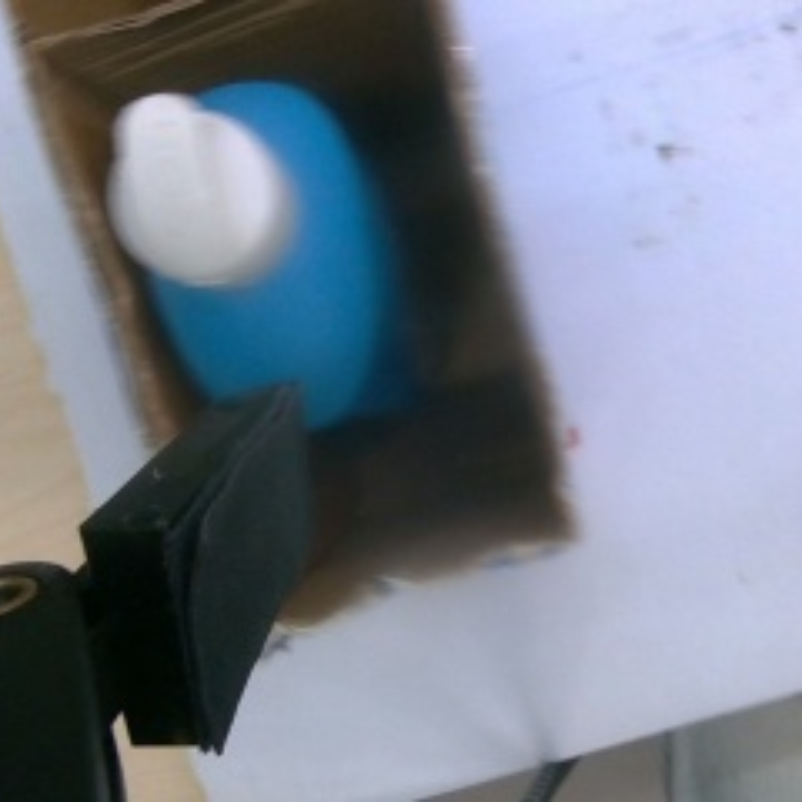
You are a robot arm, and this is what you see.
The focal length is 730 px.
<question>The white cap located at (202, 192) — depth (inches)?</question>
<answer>5.3 inches.</answer>
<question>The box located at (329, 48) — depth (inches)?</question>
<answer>7.6 inches.</answer>
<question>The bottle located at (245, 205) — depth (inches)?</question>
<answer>5.5 inches.</answer>
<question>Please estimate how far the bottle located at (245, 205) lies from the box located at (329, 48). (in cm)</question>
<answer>7.9 centimeters.</answer>
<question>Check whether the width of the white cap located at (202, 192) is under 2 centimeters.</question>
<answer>No.</answer>
